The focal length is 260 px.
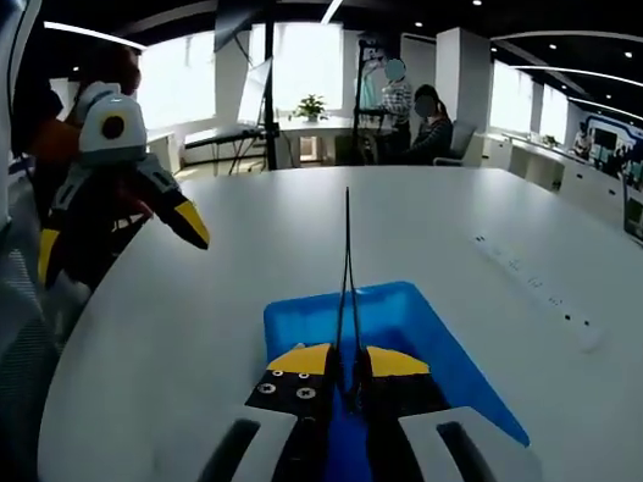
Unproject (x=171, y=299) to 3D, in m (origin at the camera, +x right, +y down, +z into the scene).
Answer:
(-0.177, 0.069, 0.260)

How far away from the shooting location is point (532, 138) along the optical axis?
3458 mm

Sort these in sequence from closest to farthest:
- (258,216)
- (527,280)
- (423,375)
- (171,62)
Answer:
(423,375), (527,280), (258,216), (171,62)

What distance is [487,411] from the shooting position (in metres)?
0.104

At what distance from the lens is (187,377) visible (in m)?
0.175

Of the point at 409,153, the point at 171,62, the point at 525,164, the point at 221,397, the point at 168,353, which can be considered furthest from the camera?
the point at 171,62

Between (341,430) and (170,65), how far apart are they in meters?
5.054

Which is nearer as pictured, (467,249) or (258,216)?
(467,249)

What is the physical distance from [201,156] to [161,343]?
4.581m

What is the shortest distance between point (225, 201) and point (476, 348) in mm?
514

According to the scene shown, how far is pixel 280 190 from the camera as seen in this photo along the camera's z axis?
568mm

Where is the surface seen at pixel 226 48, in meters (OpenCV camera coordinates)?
(-1.703, -3.155, 3.204)

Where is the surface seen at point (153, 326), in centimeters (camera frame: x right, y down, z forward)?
(-18.1, 9.1, 22.1)

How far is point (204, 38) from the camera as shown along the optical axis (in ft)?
9.897

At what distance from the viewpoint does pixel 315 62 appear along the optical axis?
3.466 metres

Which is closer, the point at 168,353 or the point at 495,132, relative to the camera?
the point at 168,353

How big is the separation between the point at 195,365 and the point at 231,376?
0.036 meters

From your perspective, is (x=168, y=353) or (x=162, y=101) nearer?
(x=168, y=353)

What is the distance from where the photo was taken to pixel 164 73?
3.138 m

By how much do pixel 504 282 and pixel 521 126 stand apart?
5680 mm

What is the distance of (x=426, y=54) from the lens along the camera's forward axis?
11.241 feet

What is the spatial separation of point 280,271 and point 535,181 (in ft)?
10.907

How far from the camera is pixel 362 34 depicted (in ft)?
4.922
